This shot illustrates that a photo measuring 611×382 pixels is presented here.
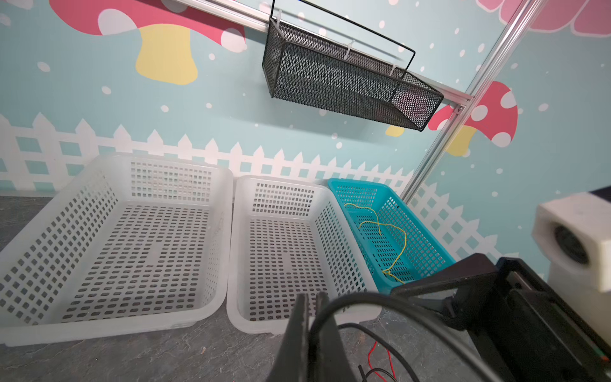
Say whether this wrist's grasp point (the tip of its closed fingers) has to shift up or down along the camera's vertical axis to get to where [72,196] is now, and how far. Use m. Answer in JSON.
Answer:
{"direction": "up", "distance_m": 0.032}

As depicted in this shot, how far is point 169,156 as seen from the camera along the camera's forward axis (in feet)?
1.713

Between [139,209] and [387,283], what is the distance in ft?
1.828

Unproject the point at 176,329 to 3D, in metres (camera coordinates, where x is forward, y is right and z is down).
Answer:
(0.342, -0.211, 0.218)

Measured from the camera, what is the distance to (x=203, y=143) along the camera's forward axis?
0.534 metres

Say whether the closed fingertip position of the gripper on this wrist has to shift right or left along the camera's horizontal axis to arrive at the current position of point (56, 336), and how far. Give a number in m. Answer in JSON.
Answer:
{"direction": "left", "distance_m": 0.259}

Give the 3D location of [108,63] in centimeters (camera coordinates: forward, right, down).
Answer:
(39.7, -37.2, -21.2)

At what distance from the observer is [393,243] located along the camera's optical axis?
697 mm

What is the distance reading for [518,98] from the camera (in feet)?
1.982

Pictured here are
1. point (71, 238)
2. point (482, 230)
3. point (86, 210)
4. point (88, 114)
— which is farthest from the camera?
point (482, 230)

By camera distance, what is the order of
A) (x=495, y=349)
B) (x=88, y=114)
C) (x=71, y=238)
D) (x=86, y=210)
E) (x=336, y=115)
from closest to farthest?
(x=495, y=349)
(x=71, y=238)
(x=86, y=210)
(x=88, y=114)
(x=336, y=115)

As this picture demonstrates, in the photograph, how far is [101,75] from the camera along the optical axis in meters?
0.403

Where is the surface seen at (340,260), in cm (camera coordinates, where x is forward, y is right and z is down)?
(49.3, 7.5, 16.2)

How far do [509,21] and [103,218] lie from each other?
1123 mm

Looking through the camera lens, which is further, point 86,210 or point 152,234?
point 152,234

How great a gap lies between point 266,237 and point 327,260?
0.163m

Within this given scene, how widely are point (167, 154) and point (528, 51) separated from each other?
0.995m

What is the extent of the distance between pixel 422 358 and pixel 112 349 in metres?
0.538

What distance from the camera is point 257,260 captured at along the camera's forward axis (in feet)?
1.583

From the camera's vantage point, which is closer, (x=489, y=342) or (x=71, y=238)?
(x=489, y=342)

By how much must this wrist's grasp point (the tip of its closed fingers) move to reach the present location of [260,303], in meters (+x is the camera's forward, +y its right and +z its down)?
(0.313, -0.093, 0.162)

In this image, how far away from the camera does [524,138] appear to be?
588 millimetres

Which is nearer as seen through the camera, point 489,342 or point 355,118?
point 489,342

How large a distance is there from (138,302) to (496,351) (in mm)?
464

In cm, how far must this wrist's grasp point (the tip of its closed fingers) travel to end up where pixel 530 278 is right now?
16.9

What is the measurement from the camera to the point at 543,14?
0.568 meters

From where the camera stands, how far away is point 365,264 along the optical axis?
436 millimetres
